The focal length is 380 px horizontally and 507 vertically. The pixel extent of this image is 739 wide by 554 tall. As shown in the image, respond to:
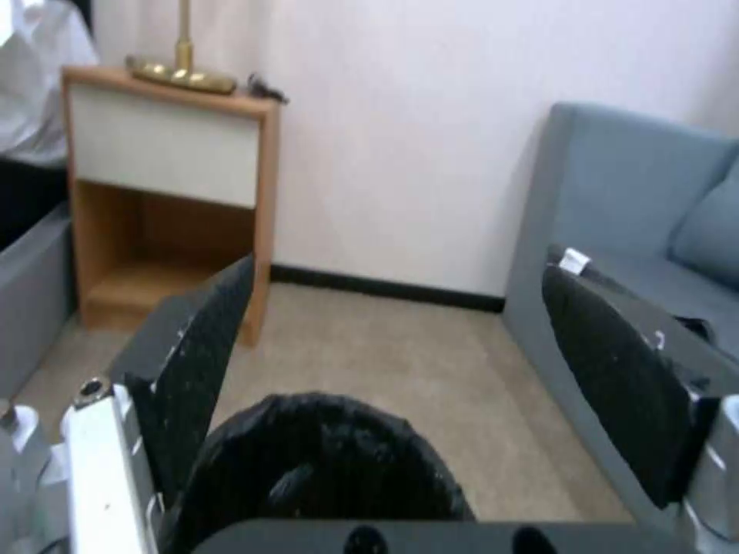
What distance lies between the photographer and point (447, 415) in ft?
2.900

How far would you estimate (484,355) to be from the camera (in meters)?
1.137

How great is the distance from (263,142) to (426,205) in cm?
59.0

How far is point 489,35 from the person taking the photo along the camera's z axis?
1.103m

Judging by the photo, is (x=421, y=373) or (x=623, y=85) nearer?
(x=421, y=373)

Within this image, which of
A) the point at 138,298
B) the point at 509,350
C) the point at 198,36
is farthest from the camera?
the point at 509,350

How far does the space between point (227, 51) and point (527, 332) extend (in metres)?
1.077

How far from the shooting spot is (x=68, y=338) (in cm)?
82.4

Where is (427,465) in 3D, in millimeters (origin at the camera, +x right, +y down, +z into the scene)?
(57, 140, 373)

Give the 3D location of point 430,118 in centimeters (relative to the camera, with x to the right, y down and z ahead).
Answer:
(18.6, -36.5, 115.5)

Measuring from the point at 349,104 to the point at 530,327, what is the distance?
0.752 metres

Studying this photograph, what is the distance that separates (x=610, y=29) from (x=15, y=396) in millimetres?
1625

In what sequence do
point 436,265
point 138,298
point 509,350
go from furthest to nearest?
point 436,265, point 509,350, point 138,298

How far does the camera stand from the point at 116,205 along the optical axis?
0.940 m

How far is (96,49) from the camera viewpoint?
3.234 ft

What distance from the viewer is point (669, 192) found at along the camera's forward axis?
112.0cm

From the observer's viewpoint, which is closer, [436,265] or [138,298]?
[138,298]

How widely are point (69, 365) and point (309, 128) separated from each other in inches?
28.96

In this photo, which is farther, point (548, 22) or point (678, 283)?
point (548, 22)

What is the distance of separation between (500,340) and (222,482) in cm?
104.1

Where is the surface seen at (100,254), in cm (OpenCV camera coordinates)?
(-64.6, -4.1, 89.1)

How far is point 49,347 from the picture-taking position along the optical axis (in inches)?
30.81

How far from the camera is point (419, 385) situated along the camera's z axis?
0.951m
